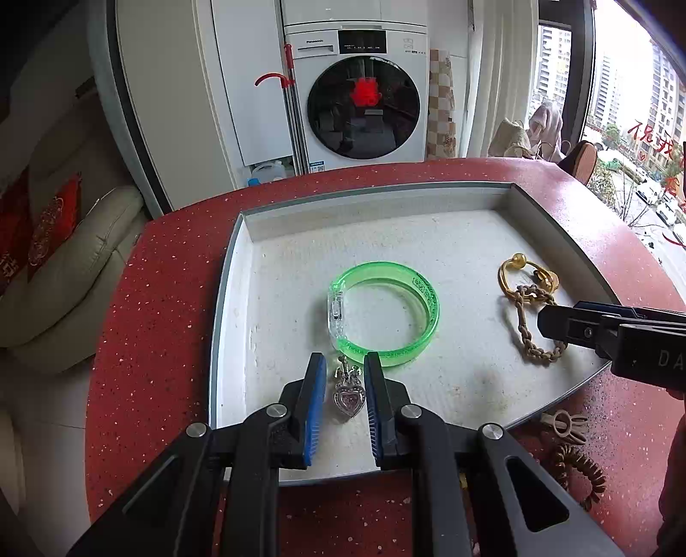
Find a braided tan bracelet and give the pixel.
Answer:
(534, 332)

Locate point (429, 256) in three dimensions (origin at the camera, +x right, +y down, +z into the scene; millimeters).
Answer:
(70, -31, 212)

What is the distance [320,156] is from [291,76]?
0.438m

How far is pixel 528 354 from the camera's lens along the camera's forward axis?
14.5 centimetres

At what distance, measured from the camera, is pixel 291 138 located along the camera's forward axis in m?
0.818

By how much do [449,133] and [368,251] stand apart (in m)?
1.290

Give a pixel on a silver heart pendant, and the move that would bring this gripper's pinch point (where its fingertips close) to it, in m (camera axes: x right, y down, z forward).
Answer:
(349, 396), offset (0.002, 0.023, 0.009)

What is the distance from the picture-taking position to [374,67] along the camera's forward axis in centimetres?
77.7

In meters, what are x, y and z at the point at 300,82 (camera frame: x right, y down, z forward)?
(-0.176, -0.820, 0.781)

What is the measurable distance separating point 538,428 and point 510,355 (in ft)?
0.180

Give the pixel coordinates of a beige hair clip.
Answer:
(564, 424)

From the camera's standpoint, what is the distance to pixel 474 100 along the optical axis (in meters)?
1.039

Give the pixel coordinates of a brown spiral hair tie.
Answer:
(582, 466)

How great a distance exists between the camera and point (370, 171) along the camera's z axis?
0.331 metres

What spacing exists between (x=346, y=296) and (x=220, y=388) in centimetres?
10.6

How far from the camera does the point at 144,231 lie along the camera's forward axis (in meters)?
0.296

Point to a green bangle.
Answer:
(386, 315)

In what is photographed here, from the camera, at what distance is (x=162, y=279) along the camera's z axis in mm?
228

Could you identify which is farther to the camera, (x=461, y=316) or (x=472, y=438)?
(x=461, y=316)

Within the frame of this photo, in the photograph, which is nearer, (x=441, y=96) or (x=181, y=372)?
(x=181, y=372)

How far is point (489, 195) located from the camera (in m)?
0.244

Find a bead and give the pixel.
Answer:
[519,260]

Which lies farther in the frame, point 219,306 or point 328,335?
point 328,335
